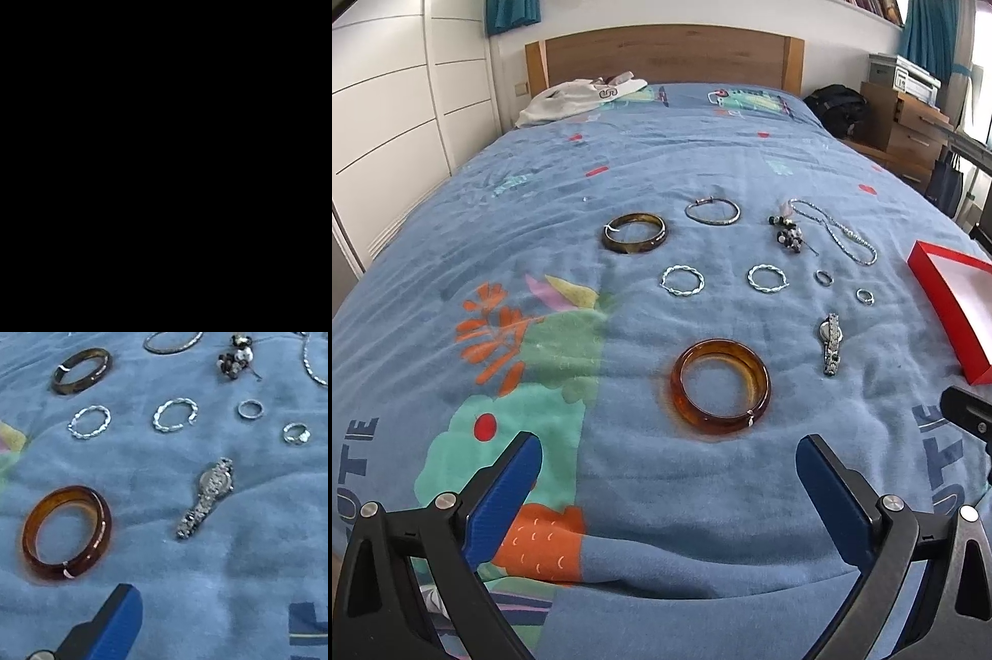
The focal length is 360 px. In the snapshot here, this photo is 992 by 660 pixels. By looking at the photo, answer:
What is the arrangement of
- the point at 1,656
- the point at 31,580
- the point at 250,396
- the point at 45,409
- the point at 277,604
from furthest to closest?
the point at 45,409, the point at 250,396, the point at 31,580, the point at 1,656, the point at 277,604

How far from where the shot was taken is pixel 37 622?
0.22 metres

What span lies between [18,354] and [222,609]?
48.7cm

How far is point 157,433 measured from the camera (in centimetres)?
29.6

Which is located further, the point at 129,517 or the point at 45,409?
the point at 45,409

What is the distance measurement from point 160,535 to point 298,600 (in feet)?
0.33

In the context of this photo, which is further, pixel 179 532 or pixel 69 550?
pixel 69 550

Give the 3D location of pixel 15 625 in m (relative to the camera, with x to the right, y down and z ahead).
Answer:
(-0.112, 0.089, 0.228)

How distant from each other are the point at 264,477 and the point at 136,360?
218 mm

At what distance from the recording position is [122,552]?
24.1 centimetres

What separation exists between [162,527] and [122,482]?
0.185 feet

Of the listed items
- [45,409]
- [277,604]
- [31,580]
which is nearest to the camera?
[277,604]

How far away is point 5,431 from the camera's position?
373 millimetres

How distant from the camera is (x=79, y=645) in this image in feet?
0.28

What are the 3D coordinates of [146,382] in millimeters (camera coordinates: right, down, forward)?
(-21, -111, 343)

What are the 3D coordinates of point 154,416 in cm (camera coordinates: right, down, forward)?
(-0.9, -7.0, 31.0)

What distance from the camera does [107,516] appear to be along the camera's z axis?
26.0 cm

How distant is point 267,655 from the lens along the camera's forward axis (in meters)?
0.17

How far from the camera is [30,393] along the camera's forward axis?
40.1cm

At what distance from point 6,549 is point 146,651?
5.94 inches

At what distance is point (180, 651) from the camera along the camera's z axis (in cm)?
18.7

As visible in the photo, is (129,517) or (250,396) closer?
(129,517)

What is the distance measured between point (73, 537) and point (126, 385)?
0.553 feet
